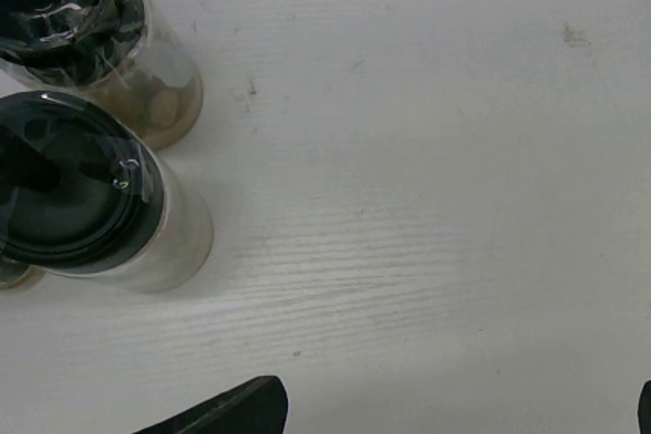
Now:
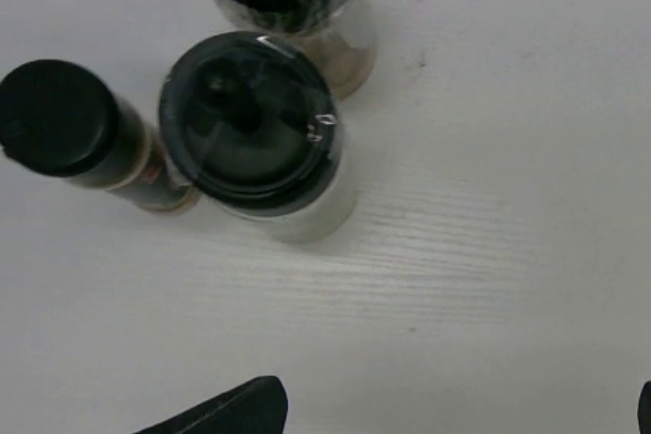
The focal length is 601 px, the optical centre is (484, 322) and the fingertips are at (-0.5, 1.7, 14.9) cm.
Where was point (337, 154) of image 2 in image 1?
[157, 195]
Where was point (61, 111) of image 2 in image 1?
out of view
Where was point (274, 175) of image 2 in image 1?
[89, 229]
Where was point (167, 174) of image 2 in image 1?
out of view
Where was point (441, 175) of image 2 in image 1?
[295, 197]
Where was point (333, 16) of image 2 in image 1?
[126, 61]
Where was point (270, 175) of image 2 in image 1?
[84, 230]
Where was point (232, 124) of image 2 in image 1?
[26, 187]
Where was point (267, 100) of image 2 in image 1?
[61, 156]
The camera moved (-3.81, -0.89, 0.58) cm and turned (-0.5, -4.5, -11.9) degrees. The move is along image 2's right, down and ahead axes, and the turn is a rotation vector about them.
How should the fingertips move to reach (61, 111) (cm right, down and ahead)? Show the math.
Match in image 1: out of view, so can't triangulate
Depth by eye: about 20.5 cm
Right of the camera: about -14.7 cm
Down from the camera: about -7.3 cm
From the fingertips = (right, down, depth) - fingertips = (-14.7, -7.3, 20.5) - (-0.5, 1.7, 14.9) = (-14.2, -9.0, 5.6) cm
Between the fingers? no
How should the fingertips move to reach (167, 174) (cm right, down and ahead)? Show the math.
Match in image 1: out of view, so can't triangulate
Depth by eye: about 26.4 cm
Right of the camera: about -14.1 cm
Down from the camera: about -6.6 cm
From the fingertips = (right, down, depth) - fingertips = (-14.1, -6.6, 26.4) - (-0.5, 1.7, 14.9) = (-13.6, -8.3, 11.5) cm
Between the fingers? no
